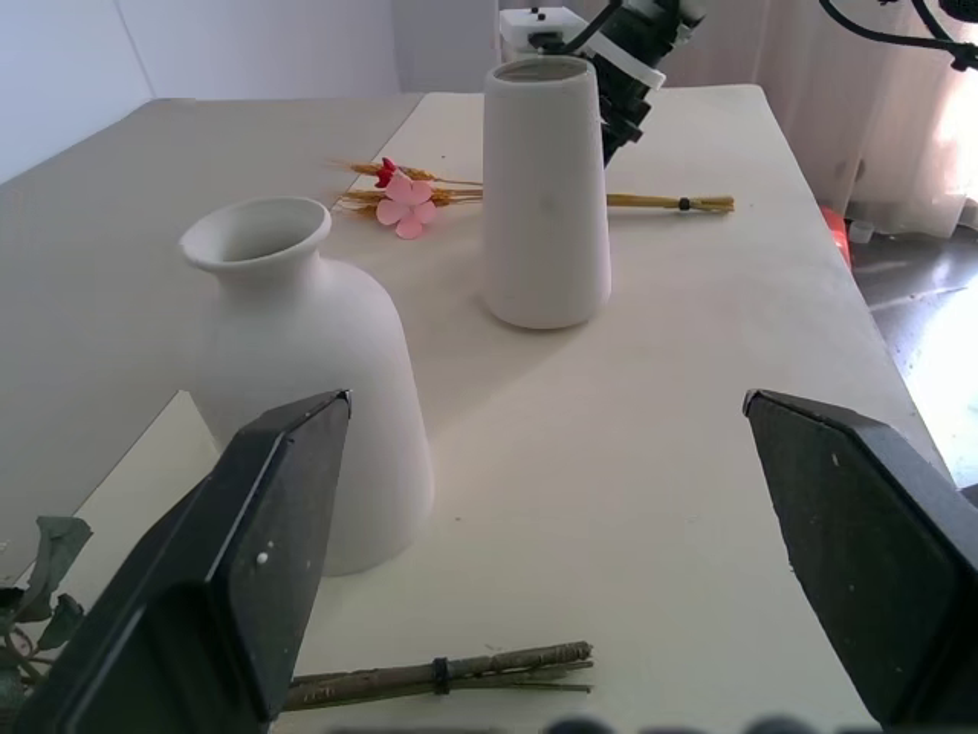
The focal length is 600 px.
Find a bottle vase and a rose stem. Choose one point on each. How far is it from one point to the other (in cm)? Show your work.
Bottle vase: pixel (376, 413), depth ≈ 22.4 cm
Rose stem: pixel (442, 673), depth ≈ 21.0 cm
Difference across the image ≈ 9.4 cm
Depth difference = 22.4 - 21.0 = 1.4 cm
Total distance = √(difference across the image² + depth difference²) = √(9.4² + 1.4²) = 9.5 cm
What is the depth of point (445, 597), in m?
0.242
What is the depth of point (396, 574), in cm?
25.2
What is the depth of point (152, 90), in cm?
84.8
